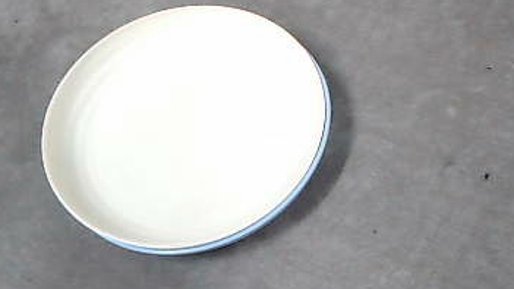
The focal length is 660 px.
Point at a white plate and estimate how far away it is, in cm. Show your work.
Position in the image: (189, 121)
Opposite edges: (67, 209), (305, 50)
Apparent span = sqrt((305 - 67)**2 + (209 - 50)**2) = 286 px
Actual span ~ 19.9 cm
Distance = focal length * actual span / apparent span = 660 * 19.9 / 286 = 45.9 cm
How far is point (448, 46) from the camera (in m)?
0.480
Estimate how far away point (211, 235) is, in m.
0.428
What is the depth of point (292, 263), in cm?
41.9
